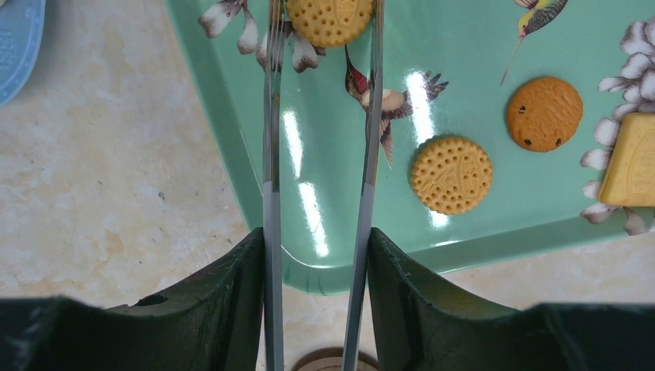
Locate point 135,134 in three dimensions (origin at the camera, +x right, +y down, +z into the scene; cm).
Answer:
(-12.8, -3.6, 22.0)

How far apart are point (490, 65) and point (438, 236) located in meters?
0.111

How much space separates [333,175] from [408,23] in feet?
0.325

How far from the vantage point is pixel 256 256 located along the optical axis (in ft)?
0.370

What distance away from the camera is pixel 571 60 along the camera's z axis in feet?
0.618

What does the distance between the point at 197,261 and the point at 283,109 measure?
0.131 m

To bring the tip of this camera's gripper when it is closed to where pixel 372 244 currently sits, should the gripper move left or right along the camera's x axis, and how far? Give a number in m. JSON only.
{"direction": "right", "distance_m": 0.021}

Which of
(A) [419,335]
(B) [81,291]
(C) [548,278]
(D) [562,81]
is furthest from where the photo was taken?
(B) [81,291]

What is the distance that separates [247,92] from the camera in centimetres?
20.4

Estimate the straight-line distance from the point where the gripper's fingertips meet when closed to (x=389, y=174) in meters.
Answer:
0.085

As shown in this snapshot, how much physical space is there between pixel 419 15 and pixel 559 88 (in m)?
0.090

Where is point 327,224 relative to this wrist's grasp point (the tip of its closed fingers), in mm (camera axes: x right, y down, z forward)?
(3, 5, 80)

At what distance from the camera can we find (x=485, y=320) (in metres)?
0.043

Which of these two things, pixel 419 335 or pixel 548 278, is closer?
pixel 419 335

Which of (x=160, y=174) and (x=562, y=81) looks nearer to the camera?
(x=562, y=81)

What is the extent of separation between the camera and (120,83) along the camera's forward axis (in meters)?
0.210

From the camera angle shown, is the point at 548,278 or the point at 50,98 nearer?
the point at 50,98

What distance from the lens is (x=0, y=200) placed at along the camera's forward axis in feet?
0.788

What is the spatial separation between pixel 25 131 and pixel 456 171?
285mm

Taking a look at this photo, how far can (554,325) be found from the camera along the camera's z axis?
3.4cm

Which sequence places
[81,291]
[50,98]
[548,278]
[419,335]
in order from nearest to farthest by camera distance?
[419,335]
[50,98]
[548,278]
[81,291]

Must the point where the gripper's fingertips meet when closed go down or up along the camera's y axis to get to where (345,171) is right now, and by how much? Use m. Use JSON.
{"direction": "up", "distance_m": 0.031}

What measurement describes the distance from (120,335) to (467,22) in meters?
0.209

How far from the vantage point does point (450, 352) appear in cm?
5.3

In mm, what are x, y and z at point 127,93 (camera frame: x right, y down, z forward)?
(-129, -61, 212)

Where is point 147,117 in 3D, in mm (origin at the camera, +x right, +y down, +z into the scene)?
(-118, -46, 216)

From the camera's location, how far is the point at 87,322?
0.121 ft
